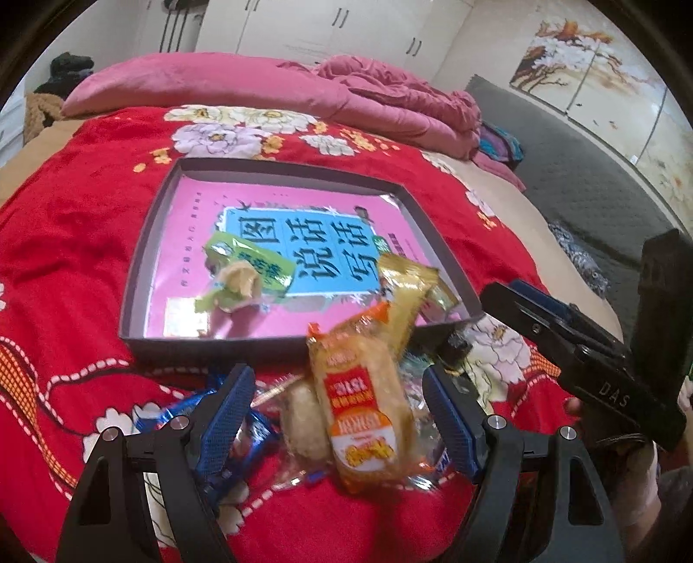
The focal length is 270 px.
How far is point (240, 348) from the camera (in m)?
0.152
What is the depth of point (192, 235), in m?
0.214
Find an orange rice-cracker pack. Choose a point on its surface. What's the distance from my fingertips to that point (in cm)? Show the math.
Where the fingertips would meet: at (340, 366), depth ≈ 13.1 cm
Orange rice-cracker pack: at (367, 411), depth ≈ 12.6 cm
Forward = object depth − fingertip depth = 12.6 − 13.1 = -0.5 cm
Right of the fingertips ≈ 1.3 cm
Down from the fingertips ≈ 2.3 cm
Total distance = √(forward² + right² + down²) = √((-0.5)² + 1.3² + 2.3²) = 2.7 cm
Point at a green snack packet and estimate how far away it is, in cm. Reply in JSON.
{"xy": [225, 249], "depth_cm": 19.8}
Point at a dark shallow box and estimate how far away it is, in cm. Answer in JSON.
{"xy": [287, 348], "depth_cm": 16.5}
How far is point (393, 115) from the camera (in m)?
0.642
